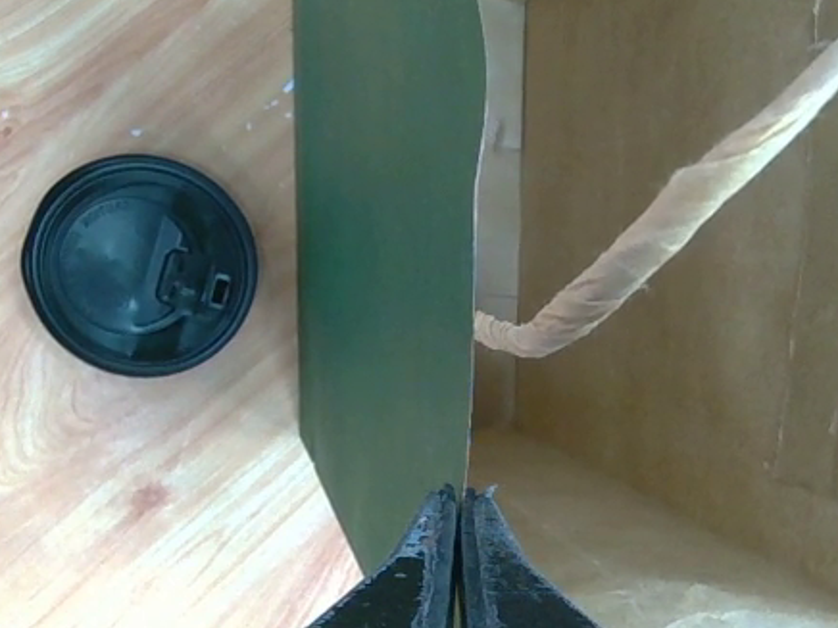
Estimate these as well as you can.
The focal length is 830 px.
### So how far away from us is the round black lid located at column 141, row 264 in this picture (meters)?
0.353 metres.

### left/right distance from the fingertips to the round black lid located at column 141, row 264
Use meters.
Left 0.138 metres.

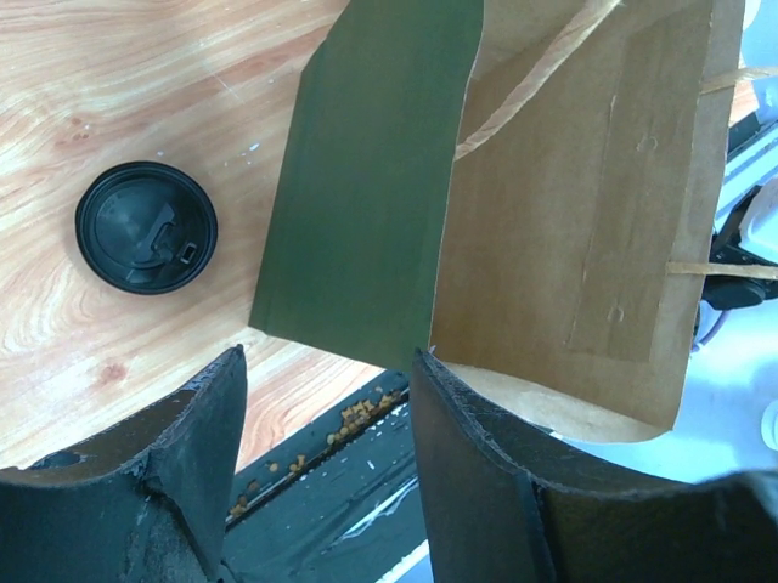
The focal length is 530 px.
### So how far away from us is the loose black lid in this picture (meters)?
0.367 metres.

### left/right distance from the fingertips to the loose black lid
Use meters.
Left 0.130 metres.

